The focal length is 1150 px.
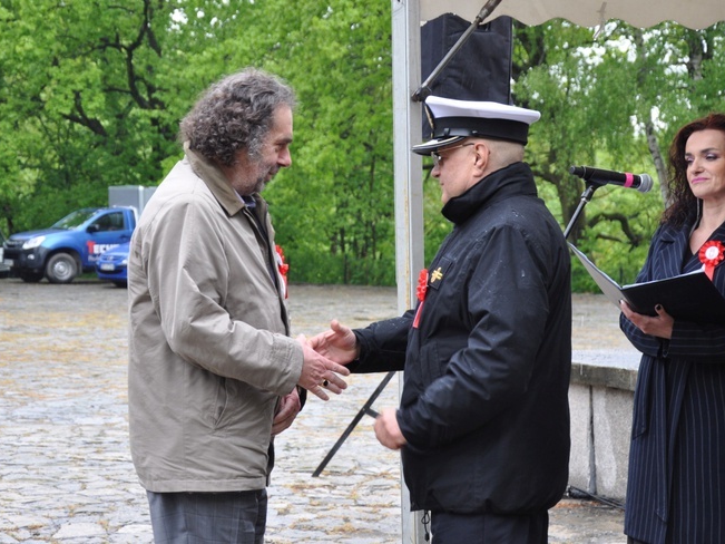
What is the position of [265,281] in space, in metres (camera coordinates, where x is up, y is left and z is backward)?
(-0.03, 0.29, -3.47)

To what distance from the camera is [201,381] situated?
329cm

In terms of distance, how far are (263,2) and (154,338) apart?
28090mm

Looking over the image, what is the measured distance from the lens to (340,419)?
994 cm

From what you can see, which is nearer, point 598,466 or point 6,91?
point 598,466

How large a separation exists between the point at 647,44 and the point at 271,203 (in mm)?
11431

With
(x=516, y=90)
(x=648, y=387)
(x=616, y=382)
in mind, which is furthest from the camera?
(x=516, y=90)

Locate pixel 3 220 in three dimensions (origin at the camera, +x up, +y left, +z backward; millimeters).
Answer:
(1631, 11296, -36331)

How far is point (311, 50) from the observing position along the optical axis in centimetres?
2780

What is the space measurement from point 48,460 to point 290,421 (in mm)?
4823

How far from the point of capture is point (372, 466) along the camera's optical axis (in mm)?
7984

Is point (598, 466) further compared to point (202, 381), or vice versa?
point (598, 466)

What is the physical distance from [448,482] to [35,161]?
34805 mm

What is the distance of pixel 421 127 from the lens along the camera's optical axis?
471cm

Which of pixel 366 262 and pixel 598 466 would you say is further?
pixel 366 262

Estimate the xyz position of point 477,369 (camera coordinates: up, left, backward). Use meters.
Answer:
(-0.25, -0.29, -2.90)

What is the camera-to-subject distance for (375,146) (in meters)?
30.1

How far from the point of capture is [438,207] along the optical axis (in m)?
31.8

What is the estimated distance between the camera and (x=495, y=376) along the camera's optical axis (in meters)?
2.90

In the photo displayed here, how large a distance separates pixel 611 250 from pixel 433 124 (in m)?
29.9

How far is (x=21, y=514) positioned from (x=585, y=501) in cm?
325

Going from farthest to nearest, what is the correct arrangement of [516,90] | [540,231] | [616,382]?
[516,90] > [616,382] > [540,231]

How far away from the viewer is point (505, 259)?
298 cm
